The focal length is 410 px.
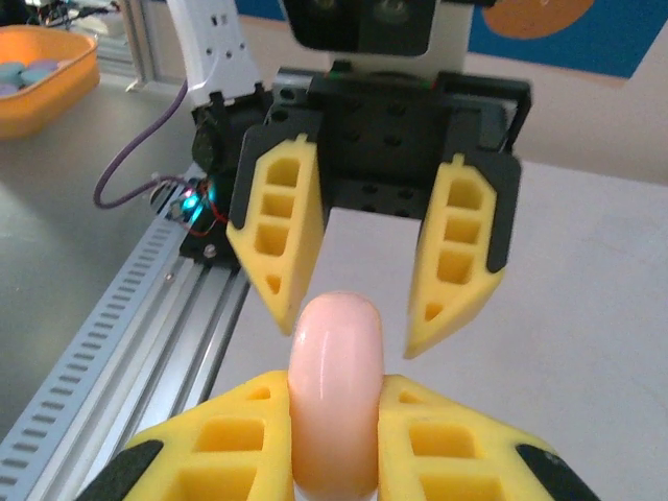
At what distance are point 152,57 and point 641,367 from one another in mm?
818

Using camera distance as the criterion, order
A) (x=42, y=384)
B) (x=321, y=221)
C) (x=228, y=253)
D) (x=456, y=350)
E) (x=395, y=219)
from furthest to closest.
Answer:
(x=395, y=219) > (x=228, y=253) > (x=456, y=350) > (x=42, y=384) > (x=321, y=221)

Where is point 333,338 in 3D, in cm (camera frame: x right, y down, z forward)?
(0.0, 1.7, 8.0)

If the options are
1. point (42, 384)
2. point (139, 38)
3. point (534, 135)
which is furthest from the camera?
point (534, 135)

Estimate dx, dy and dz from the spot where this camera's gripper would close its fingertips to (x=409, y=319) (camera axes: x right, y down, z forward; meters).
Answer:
(0.024, -0.011, 0.038)

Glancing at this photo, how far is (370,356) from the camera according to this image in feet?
0.260

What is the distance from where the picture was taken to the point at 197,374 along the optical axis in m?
0.355

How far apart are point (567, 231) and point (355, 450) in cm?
57.4

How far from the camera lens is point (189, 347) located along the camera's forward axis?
37.1cm

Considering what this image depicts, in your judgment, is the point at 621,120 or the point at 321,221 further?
the point at 621,120

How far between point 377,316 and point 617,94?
2.500ft

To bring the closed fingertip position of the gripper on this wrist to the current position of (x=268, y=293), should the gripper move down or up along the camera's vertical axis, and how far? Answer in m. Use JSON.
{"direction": "up", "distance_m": 0.020}

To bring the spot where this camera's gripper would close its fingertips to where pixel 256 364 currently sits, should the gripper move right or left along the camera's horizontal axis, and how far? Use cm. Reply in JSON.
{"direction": "left", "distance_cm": 6.9}

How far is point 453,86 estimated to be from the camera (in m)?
0.148

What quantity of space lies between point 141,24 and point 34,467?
0.643 meters

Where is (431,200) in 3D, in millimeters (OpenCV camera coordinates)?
(32, -16, 133)

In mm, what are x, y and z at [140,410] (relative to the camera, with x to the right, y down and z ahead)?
(-154, 129, 327)

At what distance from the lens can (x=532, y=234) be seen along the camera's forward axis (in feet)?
1.764

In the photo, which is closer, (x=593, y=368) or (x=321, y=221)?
(x=321, y=221)

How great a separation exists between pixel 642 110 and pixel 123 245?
794mm

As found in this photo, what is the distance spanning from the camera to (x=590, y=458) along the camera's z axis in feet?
1.112

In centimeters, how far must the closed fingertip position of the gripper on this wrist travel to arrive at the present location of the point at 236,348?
30.0

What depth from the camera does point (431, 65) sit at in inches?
5.86

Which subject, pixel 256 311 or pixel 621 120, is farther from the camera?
pixel 621 120

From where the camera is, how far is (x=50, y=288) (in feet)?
1.308

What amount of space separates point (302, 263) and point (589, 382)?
0.378 metres

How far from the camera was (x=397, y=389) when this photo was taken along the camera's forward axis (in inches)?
3.22
